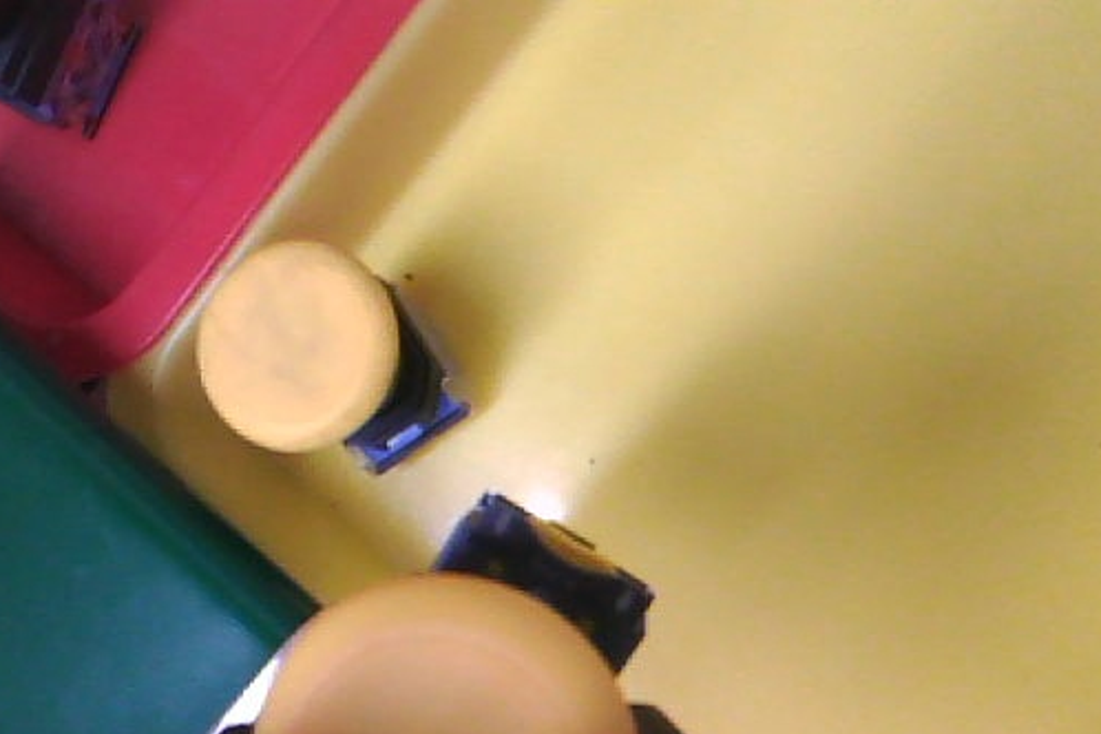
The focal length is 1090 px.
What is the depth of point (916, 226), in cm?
24.6
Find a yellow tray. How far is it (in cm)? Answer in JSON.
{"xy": [777, 275], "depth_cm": 25.2}
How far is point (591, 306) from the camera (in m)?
0.262
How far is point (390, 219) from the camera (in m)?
0.271
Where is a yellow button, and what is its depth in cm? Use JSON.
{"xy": [295, 341], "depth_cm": 19.8}
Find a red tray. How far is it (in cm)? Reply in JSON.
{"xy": [78, 235], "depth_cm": 28.7}
